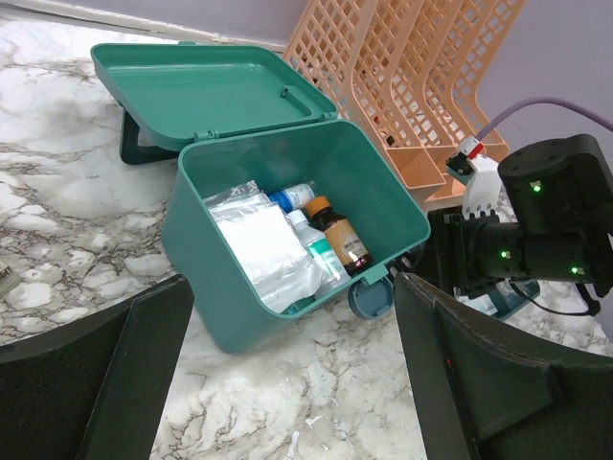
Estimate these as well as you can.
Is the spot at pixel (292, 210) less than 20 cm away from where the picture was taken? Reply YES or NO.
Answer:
NO
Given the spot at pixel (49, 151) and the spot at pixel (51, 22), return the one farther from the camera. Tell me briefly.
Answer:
the spot at pixel (51, 22)
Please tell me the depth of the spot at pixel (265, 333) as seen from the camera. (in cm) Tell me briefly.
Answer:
Somewhere near 29 cm.
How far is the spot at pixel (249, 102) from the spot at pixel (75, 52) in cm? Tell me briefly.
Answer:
The distance is about 22 cm.
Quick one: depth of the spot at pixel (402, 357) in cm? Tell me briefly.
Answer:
Estimated at 44 cm.
